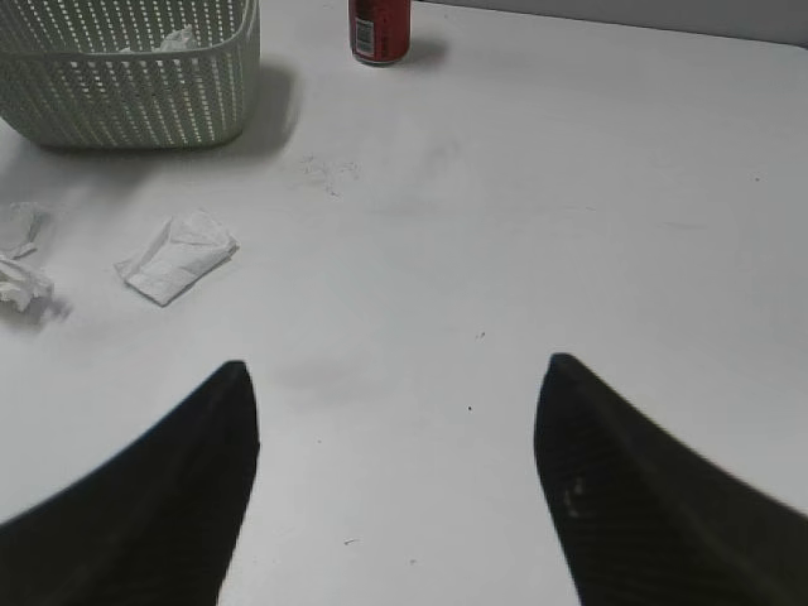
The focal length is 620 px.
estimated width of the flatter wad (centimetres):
4
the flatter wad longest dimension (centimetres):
7
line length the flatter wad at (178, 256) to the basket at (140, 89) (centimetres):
12
